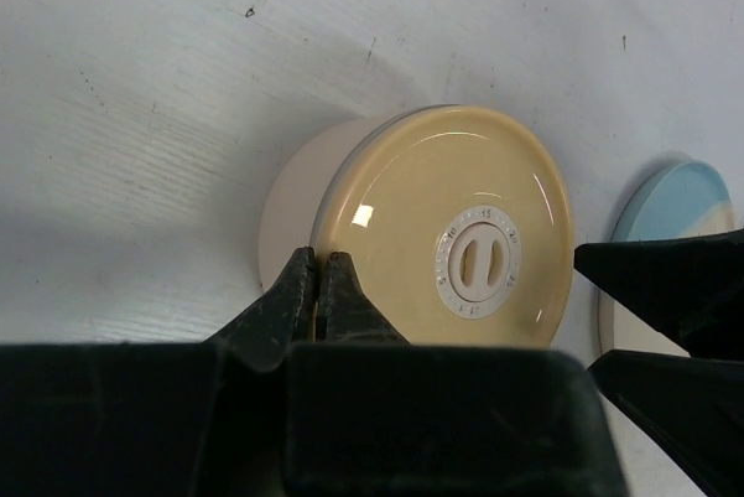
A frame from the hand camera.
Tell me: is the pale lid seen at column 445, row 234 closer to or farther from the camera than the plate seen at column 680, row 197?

closer

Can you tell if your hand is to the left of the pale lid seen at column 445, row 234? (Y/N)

Y

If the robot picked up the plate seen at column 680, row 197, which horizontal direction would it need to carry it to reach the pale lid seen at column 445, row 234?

left

